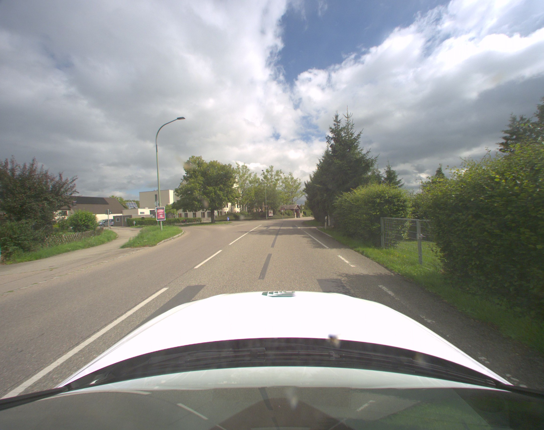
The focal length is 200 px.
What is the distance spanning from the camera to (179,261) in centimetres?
674

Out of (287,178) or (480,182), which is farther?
(287,178)

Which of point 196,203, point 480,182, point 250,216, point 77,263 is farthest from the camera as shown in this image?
point 250,216

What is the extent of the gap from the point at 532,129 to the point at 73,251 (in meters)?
18.3

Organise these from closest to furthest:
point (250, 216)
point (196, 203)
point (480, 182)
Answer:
point (480, 182)
point (196, 203)
point (250, 216)

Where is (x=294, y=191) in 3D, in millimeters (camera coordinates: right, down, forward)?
(6518, -7570, 70130)

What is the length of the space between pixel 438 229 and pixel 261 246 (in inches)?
258

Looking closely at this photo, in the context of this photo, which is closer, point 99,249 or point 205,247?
point 205,247

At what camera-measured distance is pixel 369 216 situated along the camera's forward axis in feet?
28.7

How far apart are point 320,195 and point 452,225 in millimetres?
18838

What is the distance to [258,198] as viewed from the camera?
56.7m

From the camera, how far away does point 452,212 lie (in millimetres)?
3917

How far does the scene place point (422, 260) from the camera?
6.08m

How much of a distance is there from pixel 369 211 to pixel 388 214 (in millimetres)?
761

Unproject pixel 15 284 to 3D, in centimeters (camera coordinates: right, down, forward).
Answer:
(-628, 168, 492)

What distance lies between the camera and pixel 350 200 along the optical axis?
35.2 feet

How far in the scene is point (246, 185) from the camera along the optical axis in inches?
2202

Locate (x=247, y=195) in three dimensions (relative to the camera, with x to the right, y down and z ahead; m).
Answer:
(-6.80, -4.41, 49.48)

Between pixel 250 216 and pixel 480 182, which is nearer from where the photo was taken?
pixel 480 182

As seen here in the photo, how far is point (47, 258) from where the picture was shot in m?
9.40

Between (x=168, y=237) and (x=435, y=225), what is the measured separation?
13432mm

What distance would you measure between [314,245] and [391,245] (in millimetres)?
3012

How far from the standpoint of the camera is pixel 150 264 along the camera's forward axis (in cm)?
642
